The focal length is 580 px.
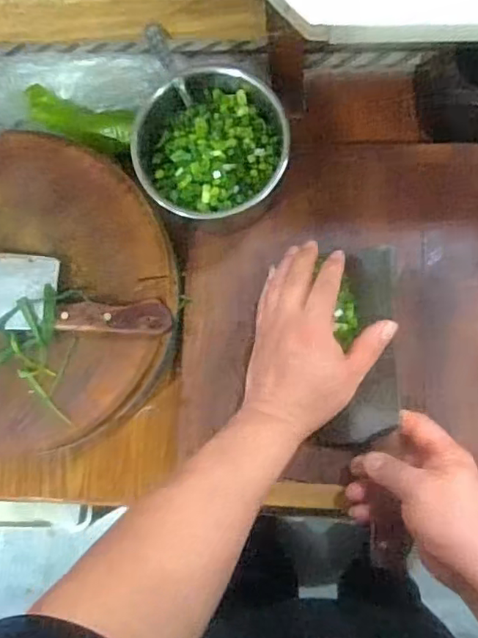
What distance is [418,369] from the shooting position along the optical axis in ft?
1.761

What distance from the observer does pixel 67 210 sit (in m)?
0.539

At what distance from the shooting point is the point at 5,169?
0.552m

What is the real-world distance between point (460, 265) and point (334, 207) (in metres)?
0.132

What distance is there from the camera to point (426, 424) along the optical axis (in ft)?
1.572

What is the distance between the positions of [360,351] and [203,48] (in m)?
0.343

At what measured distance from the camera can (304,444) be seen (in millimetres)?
536

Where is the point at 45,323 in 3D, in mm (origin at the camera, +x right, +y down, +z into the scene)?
(-174, 6, 525)

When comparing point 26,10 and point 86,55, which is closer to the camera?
point 26,10

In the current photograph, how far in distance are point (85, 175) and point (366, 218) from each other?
0.267 meters

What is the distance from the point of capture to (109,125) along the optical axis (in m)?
0.604

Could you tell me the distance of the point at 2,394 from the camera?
52.9 cm

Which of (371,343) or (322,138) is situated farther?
(322,138)

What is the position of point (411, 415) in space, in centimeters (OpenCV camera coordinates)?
(15.0, 8.5, 49.1)

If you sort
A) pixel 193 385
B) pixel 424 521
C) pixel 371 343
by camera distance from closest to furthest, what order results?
pixel 424 521 → pixel 371 343 → pixel 193 385

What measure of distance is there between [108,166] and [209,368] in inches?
8.27

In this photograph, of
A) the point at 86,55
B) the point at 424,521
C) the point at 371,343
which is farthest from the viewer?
the point at 86,55

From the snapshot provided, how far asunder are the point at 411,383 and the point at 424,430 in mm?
66

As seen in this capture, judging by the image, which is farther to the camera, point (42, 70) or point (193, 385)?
point (42, 70)

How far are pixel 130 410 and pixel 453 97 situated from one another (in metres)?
0.423

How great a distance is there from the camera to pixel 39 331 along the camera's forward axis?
0.524 m

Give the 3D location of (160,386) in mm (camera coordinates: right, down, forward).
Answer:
(-80, 71, 595)

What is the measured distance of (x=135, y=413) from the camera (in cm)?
59.1
